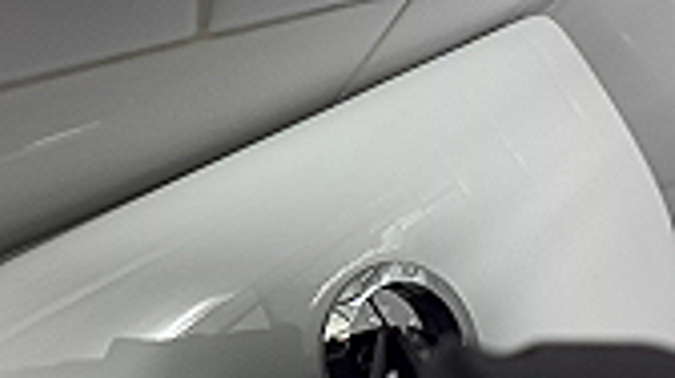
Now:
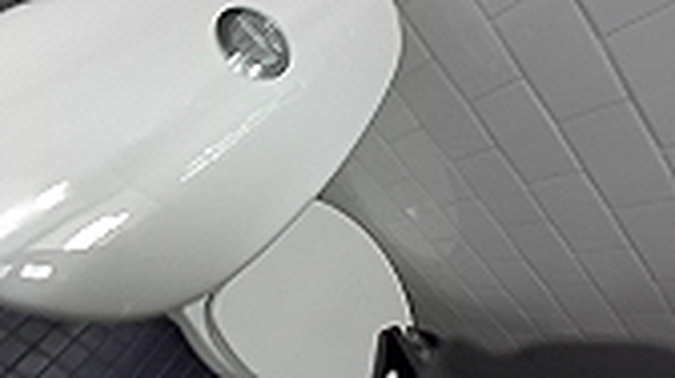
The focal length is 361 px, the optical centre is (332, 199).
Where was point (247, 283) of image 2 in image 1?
out of view
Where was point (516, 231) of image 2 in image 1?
out of view
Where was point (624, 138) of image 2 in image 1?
out of view
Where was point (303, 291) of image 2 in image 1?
out of view
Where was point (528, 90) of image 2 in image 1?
out of view
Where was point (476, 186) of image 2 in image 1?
out of view
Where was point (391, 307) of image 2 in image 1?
out of view
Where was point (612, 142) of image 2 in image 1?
out of view
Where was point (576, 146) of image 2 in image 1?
out of view
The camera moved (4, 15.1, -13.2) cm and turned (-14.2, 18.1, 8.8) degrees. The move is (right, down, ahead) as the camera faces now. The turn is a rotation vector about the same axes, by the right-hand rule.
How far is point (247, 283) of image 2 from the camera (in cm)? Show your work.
Match in image 1: out of view, so can't triangulate
Depth ≈ 59.2 cm
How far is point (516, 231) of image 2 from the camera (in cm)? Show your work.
Match in image 1: out of view, so can't triangulate
Depth ≈ 61.8 cm
